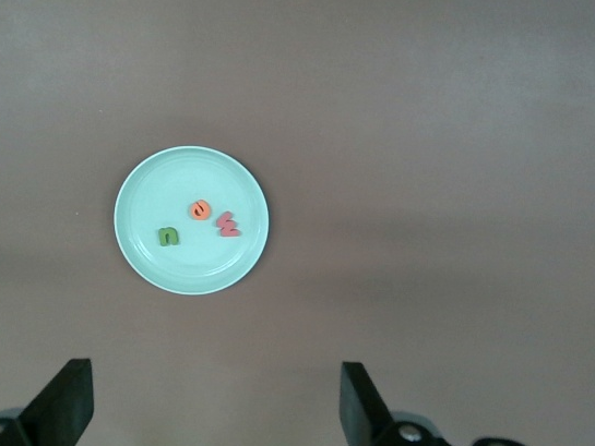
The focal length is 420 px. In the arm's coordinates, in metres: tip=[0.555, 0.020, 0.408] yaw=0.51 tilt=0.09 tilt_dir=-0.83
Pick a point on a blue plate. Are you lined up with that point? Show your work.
Blue plate: pixel (178, 177)
Spot straight below the gripper: (230, 201)
Offset right in the picture ≈ -0.067 m
Offset up in the picture ≈ 0.034 m
Picture right, in the arm's axes = (cos(yaw), sin(yaw)) = (cos(0.51), sin(0.51)) = (0.873, 0.488)
Picture up, in the arm's axes = (-sin(yaw), cos(yaw)) = (-0.488, 0.873)
Move = offset right × picture right + offset up × picture up = -0.067 × (0.873, 0.488) + 0.034 × (-0.488, 0.873) = (-0.075, -0.003) m
New position = tip + move = (0.555, 0.020) + (-0.075, -0.003) = (0.480, 0.017) m
Length of the move = √((-0.075)² + (-0.003)²) = 0.075 m
Lined up (within 0.02 m)? 0.075 ≥ 0.02, so no
